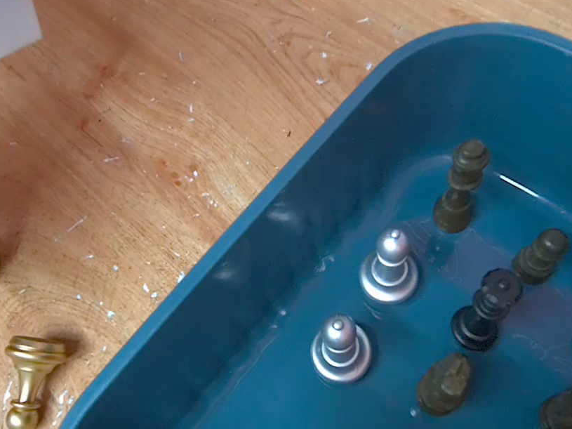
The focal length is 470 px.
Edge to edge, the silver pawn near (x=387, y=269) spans 2.4 centimeters.
